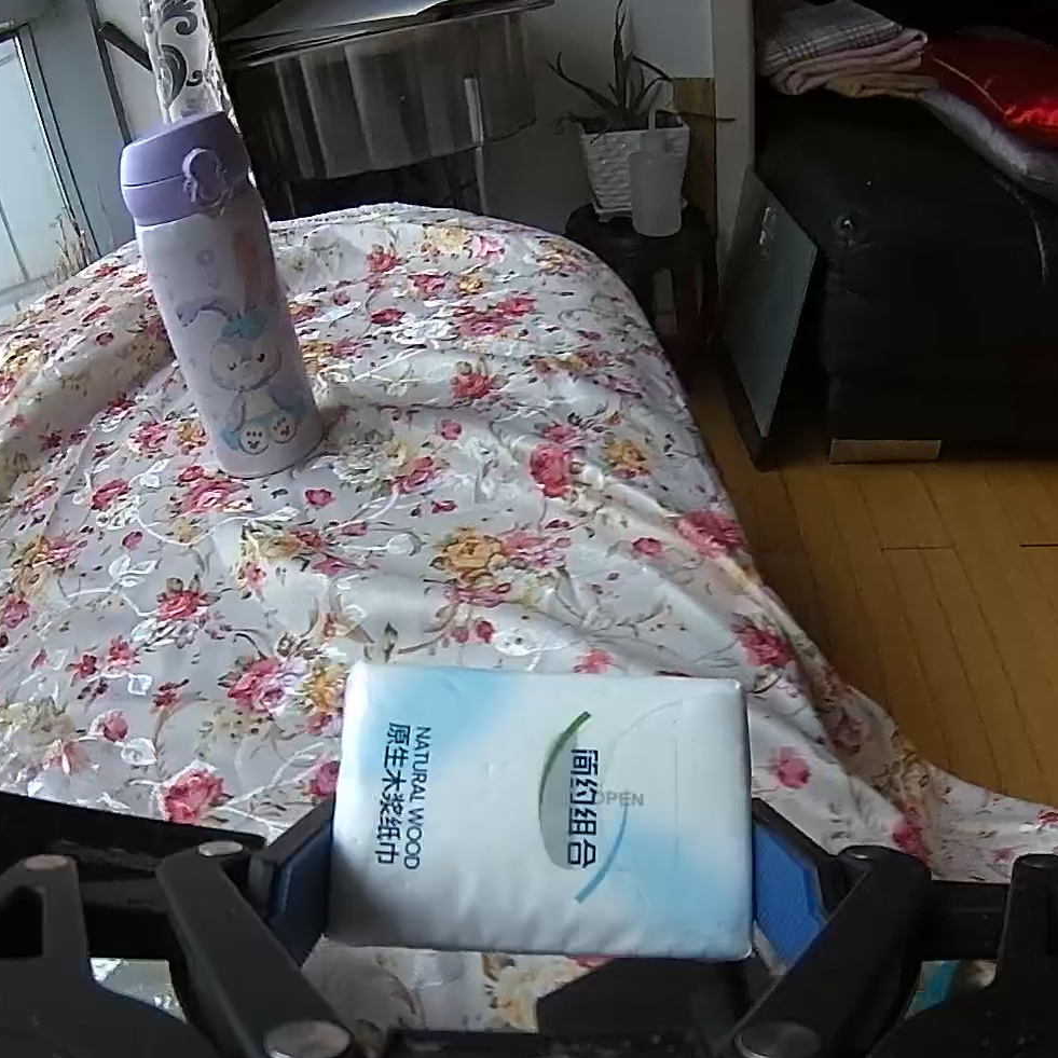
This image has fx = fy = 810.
i need to know: does the purple cartoon-printed flask go farther from the camera or closer to the camera when it's moved to the white tissue packet?
=> closer
To reach the purple cartoon-printed flask, does the white tissue packet need to go left or right, judging by the image?
=> left
Is the white tissue packet narrow enough for gripper fingers that max out at 20 mm?
=> no
To get the purple cartoon-printed flask onto the white tissue packet, is the required image direction down or up?
=> down
